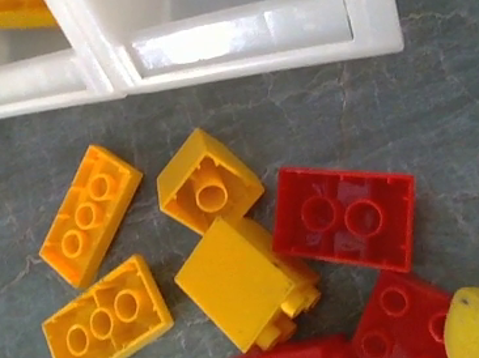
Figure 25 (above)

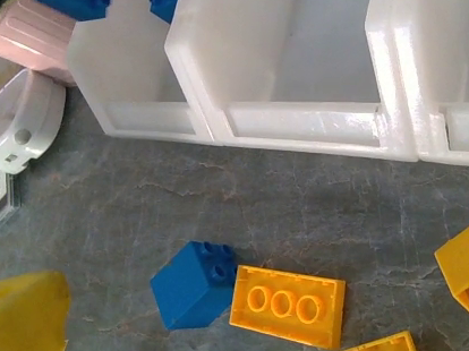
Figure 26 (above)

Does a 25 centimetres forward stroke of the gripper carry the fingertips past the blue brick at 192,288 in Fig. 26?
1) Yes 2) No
1
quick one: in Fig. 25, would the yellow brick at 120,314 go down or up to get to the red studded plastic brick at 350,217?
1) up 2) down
1
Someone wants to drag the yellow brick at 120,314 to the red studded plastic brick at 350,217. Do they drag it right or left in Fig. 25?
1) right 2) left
1
